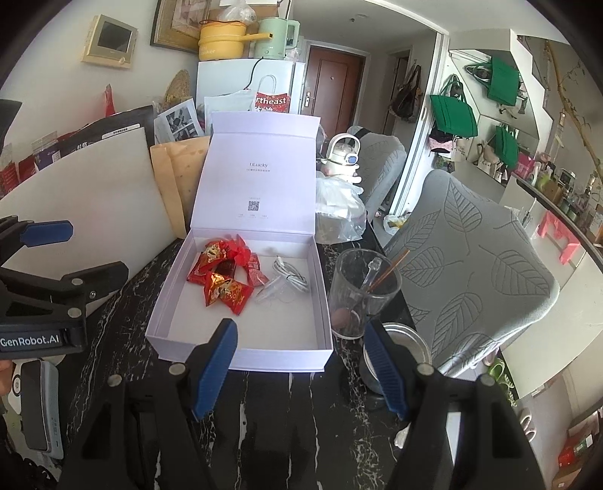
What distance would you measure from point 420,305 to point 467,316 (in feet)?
0.411

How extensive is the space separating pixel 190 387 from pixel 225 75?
1.195 metres

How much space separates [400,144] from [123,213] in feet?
2.611

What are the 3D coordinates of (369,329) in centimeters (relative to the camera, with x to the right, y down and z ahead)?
(3.5, 3.5, 10.9)

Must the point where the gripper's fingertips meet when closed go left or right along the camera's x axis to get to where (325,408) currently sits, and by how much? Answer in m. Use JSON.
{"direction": "right", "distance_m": 0.030}

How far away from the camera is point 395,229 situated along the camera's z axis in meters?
2.000

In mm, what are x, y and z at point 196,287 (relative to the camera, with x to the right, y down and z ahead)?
(-168, 44, 351)

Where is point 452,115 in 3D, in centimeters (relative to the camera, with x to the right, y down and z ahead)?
(119.3, -114.2, 125.5)

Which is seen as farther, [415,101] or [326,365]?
[415,101]

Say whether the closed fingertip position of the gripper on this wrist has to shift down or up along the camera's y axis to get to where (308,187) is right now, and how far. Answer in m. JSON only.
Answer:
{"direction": "up", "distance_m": 0.176}

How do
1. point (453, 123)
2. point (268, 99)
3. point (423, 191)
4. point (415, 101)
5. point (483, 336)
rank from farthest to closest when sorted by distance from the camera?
point (415, 101) > point (453, 123) > point (268, 99) > point (423, 191) > point (483, 336)

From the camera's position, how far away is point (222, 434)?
0.653ft

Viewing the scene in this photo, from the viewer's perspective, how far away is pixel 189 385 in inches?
2.67

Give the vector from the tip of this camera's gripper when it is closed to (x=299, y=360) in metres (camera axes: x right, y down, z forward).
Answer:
(-0.002, 0.082, 0.128)

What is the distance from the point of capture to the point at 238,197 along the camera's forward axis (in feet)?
1.314

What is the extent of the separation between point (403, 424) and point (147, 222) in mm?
527

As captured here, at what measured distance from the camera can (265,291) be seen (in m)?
0.351

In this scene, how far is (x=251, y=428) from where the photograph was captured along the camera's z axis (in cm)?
21.2

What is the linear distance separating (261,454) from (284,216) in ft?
1.202

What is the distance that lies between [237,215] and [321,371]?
0.288 metres

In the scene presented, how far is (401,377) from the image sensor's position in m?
0.071

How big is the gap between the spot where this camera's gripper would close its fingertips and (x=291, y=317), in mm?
215

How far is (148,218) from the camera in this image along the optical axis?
14.24 inches

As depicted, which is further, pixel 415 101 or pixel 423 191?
pixel 415 101

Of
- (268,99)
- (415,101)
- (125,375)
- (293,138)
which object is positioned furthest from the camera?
(415,101)

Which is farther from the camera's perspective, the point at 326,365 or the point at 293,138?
the point at 293,138

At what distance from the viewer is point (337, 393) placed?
0.849 feet
